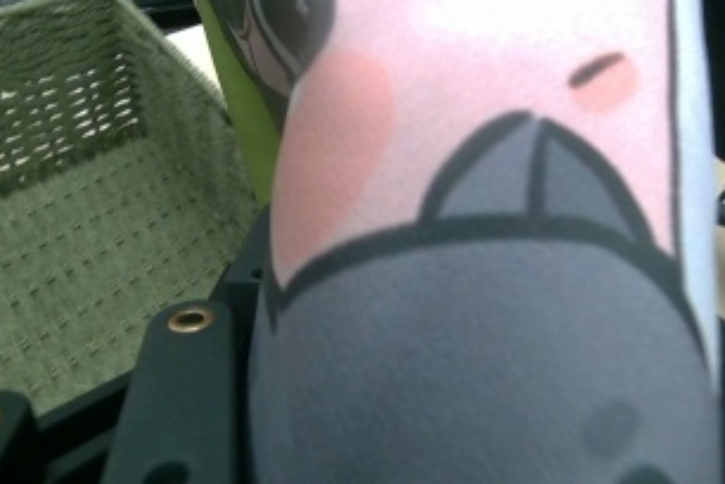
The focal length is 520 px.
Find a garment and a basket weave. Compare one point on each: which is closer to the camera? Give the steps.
Garment: pixel (467, 53), depth ~ 5.6 cm
Basket weave: pixel (55, 207), depth ~ 33.3 cm
Depths: 5.6 < 33.3
Closer to the camera: garment
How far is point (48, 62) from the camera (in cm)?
30.8
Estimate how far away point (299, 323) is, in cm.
5.8
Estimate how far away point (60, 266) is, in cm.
30.9
